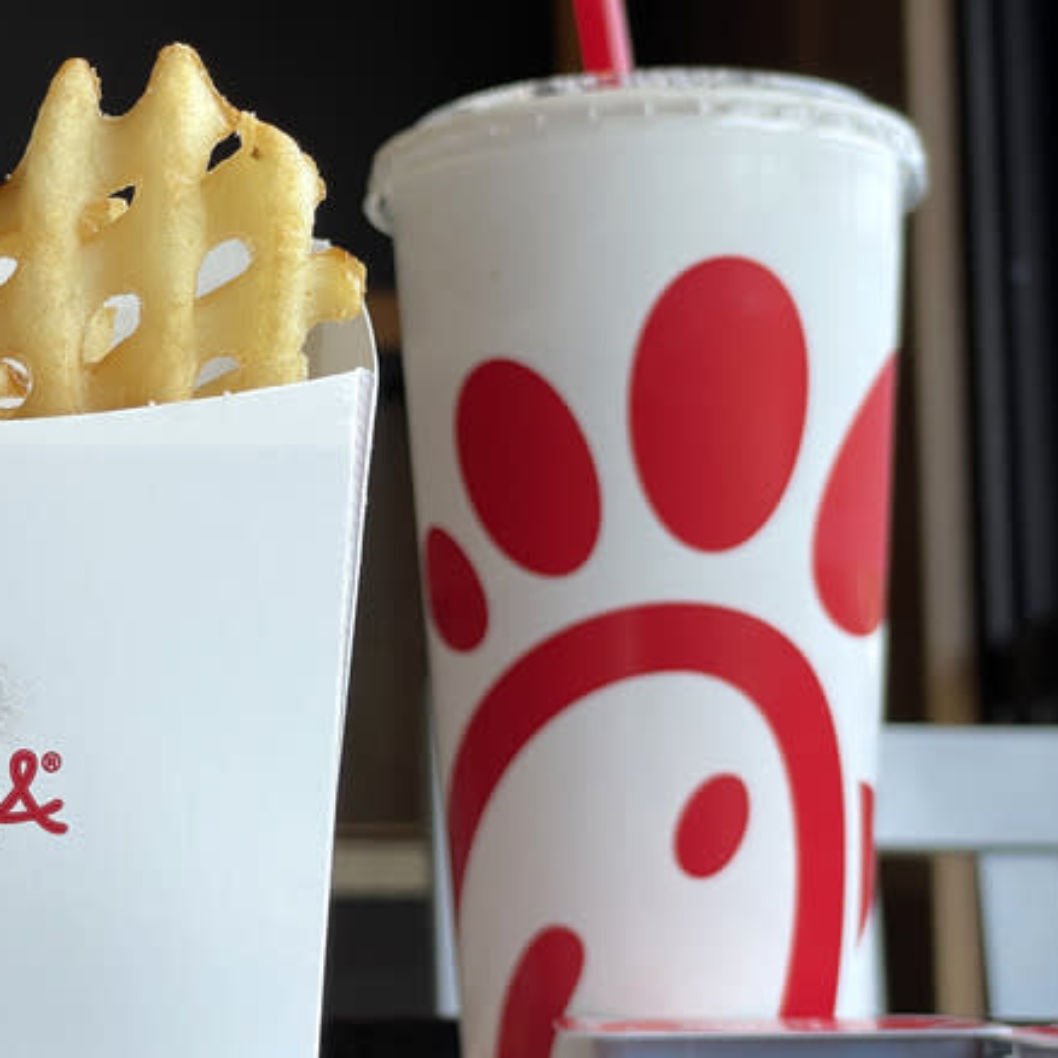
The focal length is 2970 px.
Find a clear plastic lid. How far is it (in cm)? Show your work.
Location: (641, 102)
Opposite edges: (375, 155), (902, 117)
Apparent span = √((902 − 375)² + (155 − 117)²) = 528 px
Physical span ≈ 8.8 cm
Depth = focal length × physical span ÷ apparent span = 2970 × 8.8 ÷ 528 = 49.5 cm
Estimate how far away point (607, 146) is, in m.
0.490
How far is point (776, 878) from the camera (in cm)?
48.8
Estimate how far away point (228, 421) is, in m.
0.344
